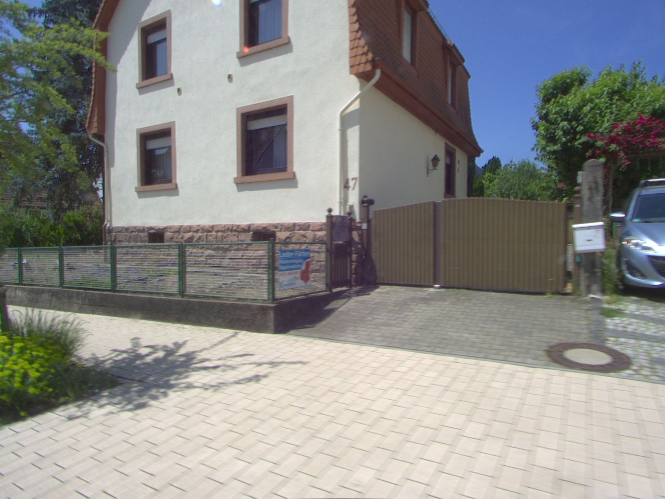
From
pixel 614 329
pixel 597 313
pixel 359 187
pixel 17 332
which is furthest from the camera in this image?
pixel 359 187

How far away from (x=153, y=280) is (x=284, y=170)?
368 cm

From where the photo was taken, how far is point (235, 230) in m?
9.92

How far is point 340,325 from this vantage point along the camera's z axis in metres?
6.01

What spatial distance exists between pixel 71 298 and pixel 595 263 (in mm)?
9957

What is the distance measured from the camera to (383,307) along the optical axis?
6.62 metres

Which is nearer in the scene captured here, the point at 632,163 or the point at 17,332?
the point at 17,332

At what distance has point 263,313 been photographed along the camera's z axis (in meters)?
5.97

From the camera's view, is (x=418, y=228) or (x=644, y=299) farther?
(x=418, y=228)

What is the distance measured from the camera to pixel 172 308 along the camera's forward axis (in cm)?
707

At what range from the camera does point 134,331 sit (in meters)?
6.53

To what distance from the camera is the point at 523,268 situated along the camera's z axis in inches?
260

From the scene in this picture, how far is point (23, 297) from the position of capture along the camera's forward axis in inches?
395

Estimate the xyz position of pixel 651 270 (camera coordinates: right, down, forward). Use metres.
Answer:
(4.44, 0.28, 5.59)

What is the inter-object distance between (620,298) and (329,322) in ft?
13.9

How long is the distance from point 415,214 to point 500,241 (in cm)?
155

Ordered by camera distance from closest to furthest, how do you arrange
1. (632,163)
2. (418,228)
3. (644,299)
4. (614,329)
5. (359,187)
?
(614,329)
(644,299)
(418,228)
(359,187)
(632,163)

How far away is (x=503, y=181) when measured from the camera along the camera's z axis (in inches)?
1476

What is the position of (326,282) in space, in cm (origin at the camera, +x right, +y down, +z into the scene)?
(-11, 56, 729)

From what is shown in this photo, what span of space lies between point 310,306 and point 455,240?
2769mm

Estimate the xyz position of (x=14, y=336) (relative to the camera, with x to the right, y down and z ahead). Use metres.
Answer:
(-3.10, 0.82, 4.03)

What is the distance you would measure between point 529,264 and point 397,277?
2312 mm
